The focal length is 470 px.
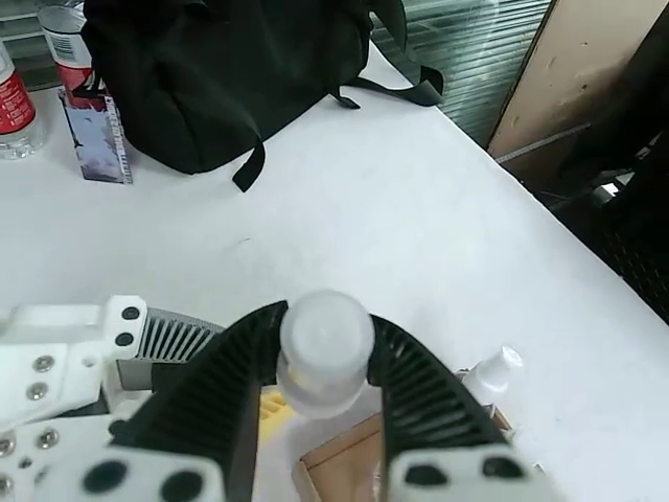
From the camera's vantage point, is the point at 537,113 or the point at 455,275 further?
the point at 537,113

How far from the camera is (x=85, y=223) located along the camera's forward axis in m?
0.473

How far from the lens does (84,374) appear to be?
0.486 feet

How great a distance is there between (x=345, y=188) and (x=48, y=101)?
0.376 m

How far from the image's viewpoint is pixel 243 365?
10.4 cm

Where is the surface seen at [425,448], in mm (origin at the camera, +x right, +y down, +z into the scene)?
(14, 34, 82)

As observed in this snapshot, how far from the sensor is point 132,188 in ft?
1.663

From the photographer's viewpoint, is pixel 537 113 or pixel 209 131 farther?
pixel 537 113

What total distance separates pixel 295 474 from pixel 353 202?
28.9cm

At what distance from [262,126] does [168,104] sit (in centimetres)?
11.7

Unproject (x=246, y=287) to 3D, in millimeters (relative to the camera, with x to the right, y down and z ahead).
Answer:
(-95, 34, 453)

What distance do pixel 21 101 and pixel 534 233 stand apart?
1.879 ft

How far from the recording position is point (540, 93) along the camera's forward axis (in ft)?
3.854

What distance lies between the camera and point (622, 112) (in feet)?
5.068

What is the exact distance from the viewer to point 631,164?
5.660 ft

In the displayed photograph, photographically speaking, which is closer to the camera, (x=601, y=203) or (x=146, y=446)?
(x=146, y=446)

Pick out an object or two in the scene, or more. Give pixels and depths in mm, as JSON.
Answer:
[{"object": "drink bottle", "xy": [16, 104], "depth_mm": 484}, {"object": "black bag", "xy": [231, 73], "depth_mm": 510}, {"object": "small carton", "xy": [95, 137], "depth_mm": 480}, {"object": "cardboard box", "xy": [335, 461], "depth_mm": 368}]

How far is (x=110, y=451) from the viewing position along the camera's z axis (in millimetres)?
75
